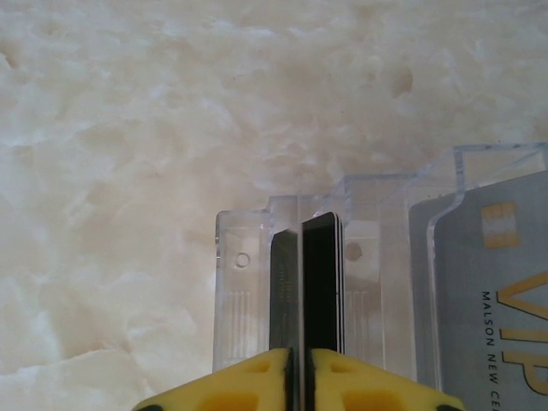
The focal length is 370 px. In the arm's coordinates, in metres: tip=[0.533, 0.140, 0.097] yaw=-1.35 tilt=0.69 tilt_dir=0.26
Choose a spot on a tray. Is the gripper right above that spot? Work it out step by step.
Tray: pixel (241, 309)
Going straight down, the gripper lands at: (304, 344)
Gap right in the image ≈ -0.030 m
Gap up in the image ≈ 0.016 m
Image right, in the arm's axes = (cos(yaw), sin(yaw)) = (cos(-1.35), sin(-1.35)) = (0.219, -0.976)
Image up, in the arm's axes = (-sin(yaw), cos(yaw)) = (0.976, 0.219)
Move = gap right × image right + gap up × image up = -0.030 × (0.219, -0.976) + 0.016 × (0.976, 0.219) = (0.009, 0.033) m
New position = tip + move = (0.533, 0.140) + (0.009, 0.033) = (0.542, 0.173) m
Length of the move = √(0.009² + 0.033²) = 0.034 m
Lined up (within 0.02 m)? 0.034 ≥ 0.02, so no
